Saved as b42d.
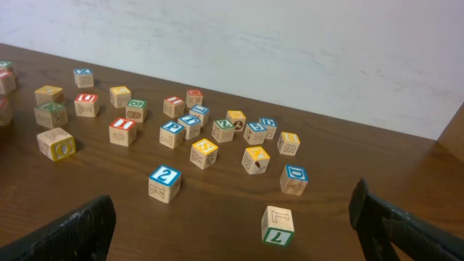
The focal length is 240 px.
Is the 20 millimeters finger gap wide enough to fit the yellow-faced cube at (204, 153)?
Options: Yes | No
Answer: No
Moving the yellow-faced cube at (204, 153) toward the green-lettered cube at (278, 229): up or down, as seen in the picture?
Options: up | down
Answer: down
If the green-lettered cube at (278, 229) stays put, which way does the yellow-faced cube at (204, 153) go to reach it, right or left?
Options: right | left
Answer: right
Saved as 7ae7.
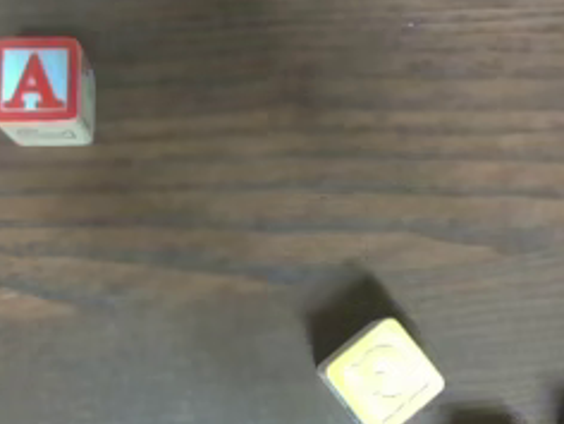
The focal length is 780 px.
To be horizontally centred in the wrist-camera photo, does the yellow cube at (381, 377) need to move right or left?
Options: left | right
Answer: left
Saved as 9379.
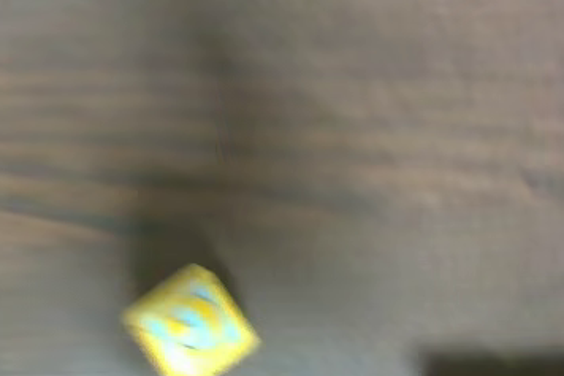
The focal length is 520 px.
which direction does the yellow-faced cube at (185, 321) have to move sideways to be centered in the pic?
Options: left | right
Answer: right
